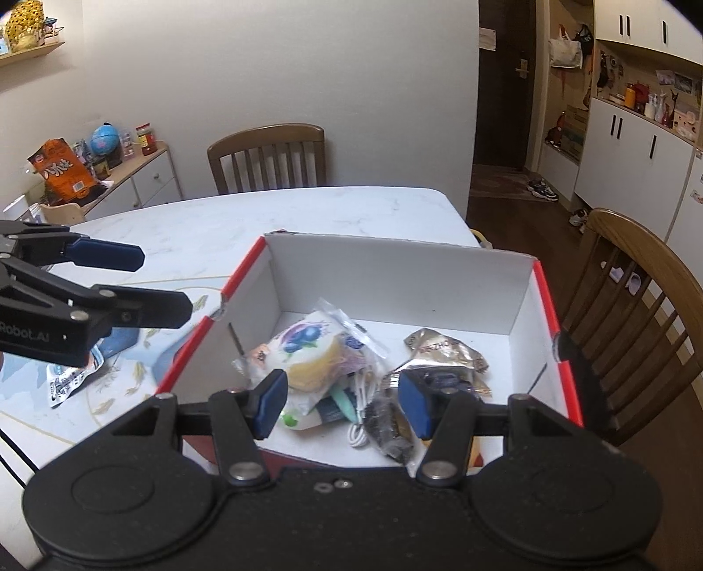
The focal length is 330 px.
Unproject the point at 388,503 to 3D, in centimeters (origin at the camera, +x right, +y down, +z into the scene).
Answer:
(0.7, 3.5, 4.8)

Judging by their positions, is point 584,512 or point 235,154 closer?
point 584,512

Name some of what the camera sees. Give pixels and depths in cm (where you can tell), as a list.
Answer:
- blueberry pastry packet (308, 347): 24.4 cm
- red-edged white box (396, 268): 32.2 cm
- foil packet (444, 352): 27.5 cm
- black snack packet (389, 433): 23.1 cm
- white cable (357, 437)

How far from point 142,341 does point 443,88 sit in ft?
4.094

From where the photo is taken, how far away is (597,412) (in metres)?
0.550

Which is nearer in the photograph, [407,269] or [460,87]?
[407,269]

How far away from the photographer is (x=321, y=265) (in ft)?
1.112

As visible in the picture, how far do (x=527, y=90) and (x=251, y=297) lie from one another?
3.123 metres

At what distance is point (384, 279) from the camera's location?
33.3 centimetres

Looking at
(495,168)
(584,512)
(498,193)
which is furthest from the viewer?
(495,168)

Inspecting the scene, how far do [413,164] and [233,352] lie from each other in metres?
1.188

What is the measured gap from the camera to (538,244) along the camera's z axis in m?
1.802

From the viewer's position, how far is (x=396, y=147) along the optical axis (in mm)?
1190

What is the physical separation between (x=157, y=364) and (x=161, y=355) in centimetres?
1.3

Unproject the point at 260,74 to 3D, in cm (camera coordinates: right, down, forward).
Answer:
(-31.7, -85.0, 98.4)

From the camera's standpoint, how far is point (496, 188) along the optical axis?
7.719 feet

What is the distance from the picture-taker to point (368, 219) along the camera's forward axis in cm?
55.6

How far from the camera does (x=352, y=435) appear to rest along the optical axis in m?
0.270
